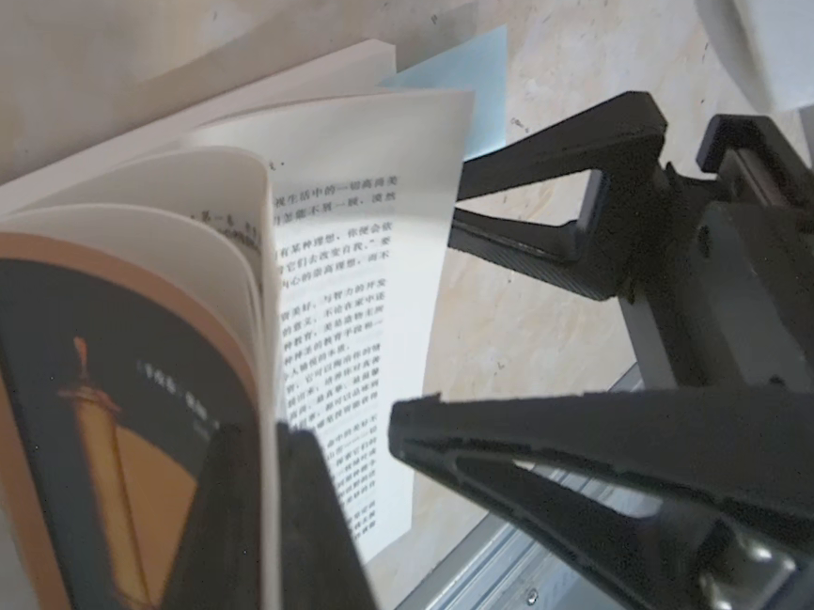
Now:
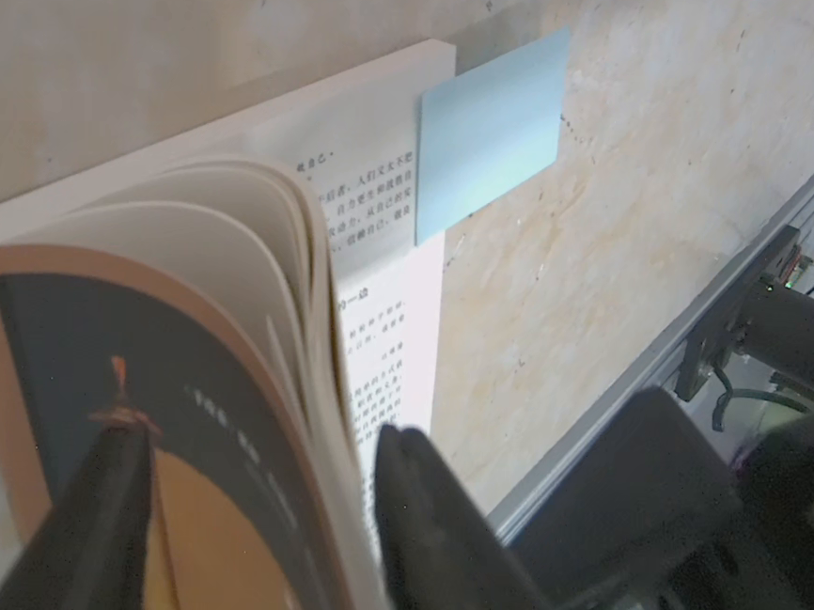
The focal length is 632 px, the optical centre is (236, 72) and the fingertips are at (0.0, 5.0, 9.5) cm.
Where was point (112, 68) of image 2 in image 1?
[79, 71]
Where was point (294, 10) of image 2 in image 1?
[244, 22]
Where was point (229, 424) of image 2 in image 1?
[187, 400]
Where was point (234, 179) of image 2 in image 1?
[190, 167]
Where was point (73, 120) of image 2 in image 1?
[46, 116]
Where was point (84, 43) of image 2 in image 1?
[53, 50]
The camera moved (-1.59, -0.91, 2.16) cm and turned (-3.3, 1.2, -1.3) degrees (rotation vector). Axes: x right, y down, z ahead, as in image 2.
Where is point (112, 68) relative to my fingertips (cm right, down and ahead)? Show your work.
Match in image 1: (79, 71)
Lens distortion: small
Without the rotation = (79, 71) rotated by (3.3, -1.2, 1.3) degrees = (65, 31)
Parallax in x = 65 - 112 = -47 px
Pixels from centre = 65 - 236 = -171 px
Depth = (focal length * move right - pixels from centre * move ahead) / parallax = (632 * (-1.59) - (-171) * 2.16) / (-47) = (-1004.88 - (-369.36)) / (-47) = -635.52 / (-47) = 13.5 cm
Right of the camera = (x - centre x) * depth / focal length = (112 - 236) * 13.5 / 632 = -2.6 cm
Down from the camera = (y - centre y) * depth / focal length = (68 - 72) * 13.5 / 632 = -0.1 cm
From the fingertips = (right, down, depth) - fingertips = (-2.6, -0.1, 13.5) - (0.0, 5.0, 9.5) = (-2.6, -5.1, 4.0) cm
If I closed now, would that point be between the fingertips? no
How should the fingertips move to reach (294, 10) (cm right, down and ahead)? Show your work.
Match in image 1: (244, 22)
Lens distortion: small
Without the rotation = (244, 22) rotated by (3.3, -1.2, 1.3) degrees = (232, -15)
Parallax in x = 232 - 294 = -62 px
Pixels from centre = 232 - 236 = -4 px
Depth = (focal length * move right - pixels from centre * move ahead) / parallax = (632 * (-1.59) - (-4) * 2.16) / (-62) = (-1004.88 - (-8.64)) / (-62) = -996.24 / (-62) = 16.1 cm
Right of the camera = (x - centre x) * depth / focal length = (294 - 236) * 16.1 / 632 = 1.5 cm
Down from the camera = (y - centre y) * depth / focal length = (10 - 72) * 16.1 / 632 = -1.6 cm
From the fingertips = (right, down, depth) - fingertips = (1.5, -1.6, 16.1) - (0.0, 5.0, 9.5) = (1.5, -6.6, 6.6) cm
If I closed now, would that point be between the fingertips? no
